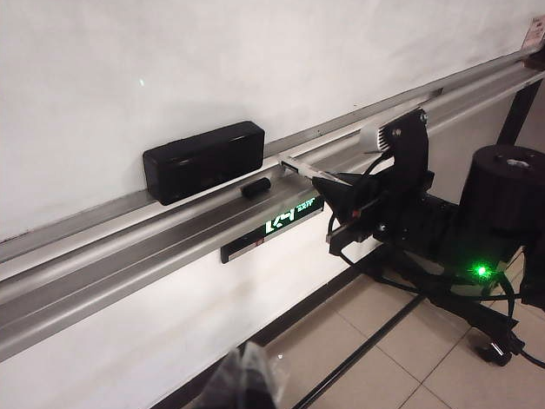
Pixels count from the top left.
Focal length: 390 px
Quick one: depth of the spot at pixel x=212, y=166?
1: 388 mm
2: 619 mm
1: 388 mm
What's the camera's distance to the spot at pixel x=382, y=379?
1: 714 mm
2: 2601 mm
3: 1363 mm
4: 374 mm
3: 1363 mm
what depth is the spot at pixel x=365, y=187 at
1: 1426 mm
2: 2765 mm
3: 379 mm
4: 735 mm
3: 379 mm
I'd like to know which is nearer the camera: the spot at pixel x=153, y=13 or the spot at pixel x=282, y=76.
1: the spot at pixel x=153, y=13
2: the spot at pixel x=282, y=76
1: the spot at pixel x=153, y=13
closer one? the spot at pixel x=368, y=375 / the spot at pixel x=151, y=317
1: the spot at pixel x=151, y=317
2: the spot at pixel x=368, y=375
1: the spot at pixel x=151, y=317
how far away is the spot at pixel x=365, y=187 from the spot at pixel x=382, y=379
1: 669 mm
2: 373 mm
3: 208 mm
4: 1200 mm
4: 1200 mm
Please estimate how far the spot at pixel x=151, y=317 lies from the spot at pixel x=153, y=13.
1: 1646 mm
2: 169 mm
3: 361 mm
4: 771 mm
4: 771 mm
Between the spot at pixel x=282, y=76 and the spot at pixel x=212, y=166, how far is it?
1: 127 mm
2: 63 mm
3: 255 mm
1: 127 mm
